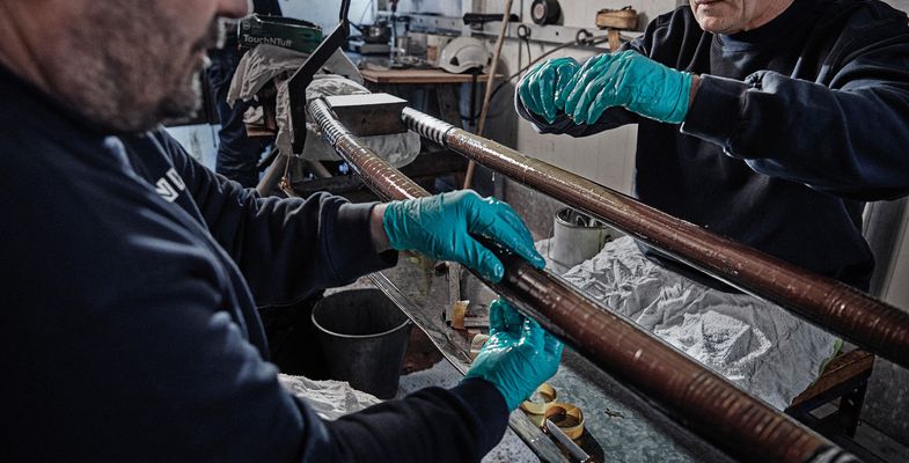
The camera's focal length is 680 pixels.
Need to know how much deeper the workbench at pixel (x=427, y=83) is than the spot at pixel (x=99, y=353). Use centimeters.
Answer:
The offset in depth of the workbench at pixel (x=427, y=83) relative to the spot at pixel (x=99, y=353) is 234.2 centimeters.
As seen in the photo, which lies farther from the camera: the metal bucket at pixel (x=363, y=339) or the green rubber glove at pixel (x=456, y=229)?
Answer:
Of the metal bucket at pixel (x=363, y=339) and the green rubber glove at pixel (x=456, y=229), the one with the larger depth is the metal bucket.
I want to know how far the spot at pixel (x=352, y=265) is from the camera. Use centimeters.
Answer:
Seen from the camera, the spot at pixel (x=352, y=265) lies at a depth of 108.4 centimeters.
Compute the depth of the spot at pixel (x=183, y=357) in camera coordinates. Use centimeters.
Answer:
From where the picture was taken, the spot at pixel (x=183, y=357) is about 64.6 centimeters away.
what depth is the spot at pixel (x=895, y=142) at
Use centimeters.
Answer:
In camera coordinates, the spot at pixel (x=895, y=142) has a depth of 107.2 centimeters.
